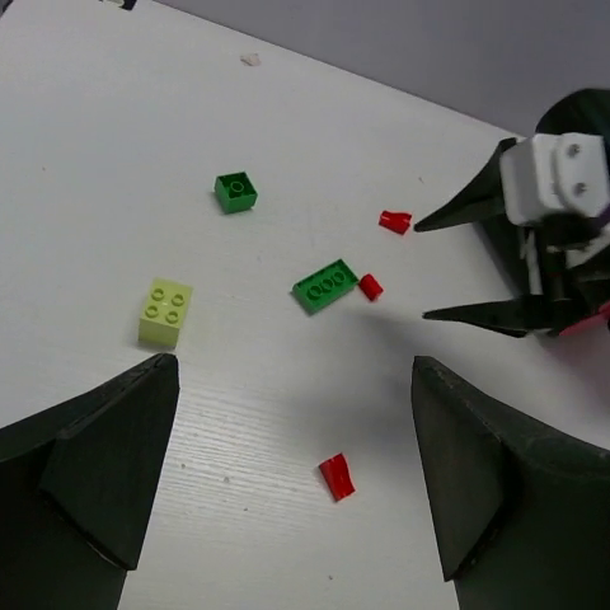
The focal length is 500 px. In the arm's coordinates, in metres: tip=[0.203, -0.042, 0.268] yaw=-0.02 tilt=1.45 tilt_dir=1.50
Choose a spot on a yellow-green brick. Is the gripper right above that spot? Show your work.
Yellow-green brick: at (164, 311)
Going straight down, the gripper lands at: (180, 513)
Error right in the picture ≈ -0.037 m
Error up in the picture ≈ 0.140 m
Picture right, in the arm's axes = (cos(yaw), sin(yaw)) = (cos(-0.02), sin(-0.02)) = (1.000, -0.020)
Picture up, in the arm's axes = (-sin(yaw), cos(yaw)) = (0.020, 1.000)
Move = error right × picture right + error up × picture up = -0.037 × (1.000, -0.020) + 0.140 × (0.020, 1.000) = (-0.034, 0.141) m
Goal = tip + move = (0.203, -0.042) + (-0.034, 0.141) = (0.169, 0.099) m
Length of the move = √((-0.034)² + 0.141²) = 0.145 m
Lined up (within 0.02 m)? 0.145 ≥ 0.02, so no
